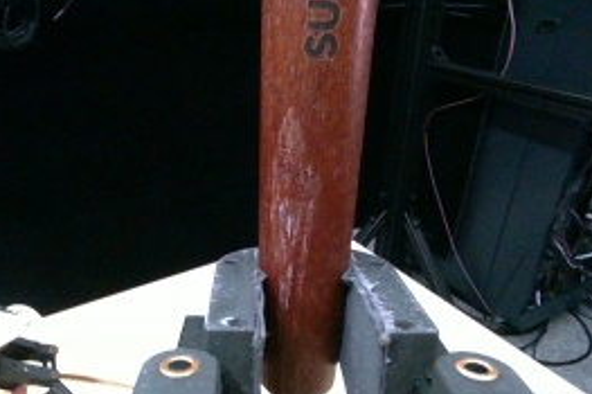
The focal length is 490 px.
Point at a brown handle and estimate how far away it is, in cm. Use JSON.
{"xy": [316, 12], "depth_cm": 7.2}
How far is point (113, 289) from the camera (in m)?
1.354
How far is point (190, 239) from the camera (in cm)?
140.4
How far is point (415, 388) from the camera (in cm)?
7.5
